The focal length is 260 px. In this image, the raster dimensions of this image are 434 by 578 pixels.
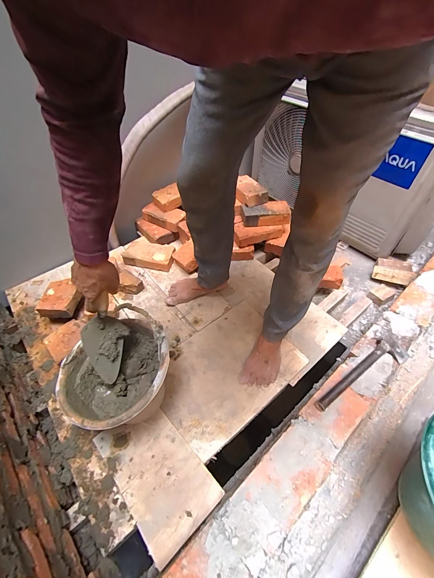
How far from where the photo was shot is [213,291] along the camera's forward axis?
95.2 cm

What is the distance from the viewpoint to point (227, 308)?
91.3cm

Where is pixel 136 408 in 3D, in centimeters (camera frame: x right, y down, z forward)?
(-16.1, 23.9, 52.2)

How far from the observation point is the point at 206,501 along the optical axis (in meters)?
0.562

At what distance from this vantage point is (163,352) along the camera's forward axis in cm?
59.9

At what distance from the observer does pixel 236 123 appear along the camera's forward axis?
0.498 metres

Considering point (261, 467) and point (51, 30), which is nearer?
point (51, 30)

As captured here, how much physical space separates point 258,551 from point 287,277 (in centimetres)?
50.5

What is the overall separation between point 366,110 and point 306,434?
0.582 metres

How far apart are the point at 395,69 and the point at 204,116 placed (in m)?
0.302

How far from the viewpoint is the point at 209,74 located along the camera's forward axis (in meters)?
0.462

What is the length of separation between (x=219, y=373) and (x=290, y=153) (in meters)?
1.000

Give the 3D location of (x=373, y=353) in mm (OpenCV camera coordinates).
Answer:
(379, 157, 634)

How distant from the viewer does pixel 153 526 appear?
53.5 cm

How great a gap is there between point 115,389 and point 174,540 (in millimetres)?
322

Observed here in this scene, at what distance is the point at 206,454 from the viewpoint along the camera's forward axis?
0.627 meters

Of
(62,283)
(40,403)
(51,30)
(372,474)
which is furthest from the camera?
(62,283)

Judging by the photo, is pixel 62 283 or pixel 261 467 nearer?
pixel 261 467

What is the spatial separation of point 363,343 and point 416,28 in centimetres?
63.0

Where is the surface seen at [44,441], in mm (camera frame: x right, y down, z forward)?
(-428, 378, 649)

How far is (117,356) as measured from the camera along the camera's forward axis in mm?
608

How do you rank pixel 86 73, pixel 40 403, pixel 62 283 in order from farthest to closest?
pixel 62 283, pixel 40 403, pixel 86 73

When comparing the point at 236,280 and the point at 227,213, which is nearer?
the point at 227,213
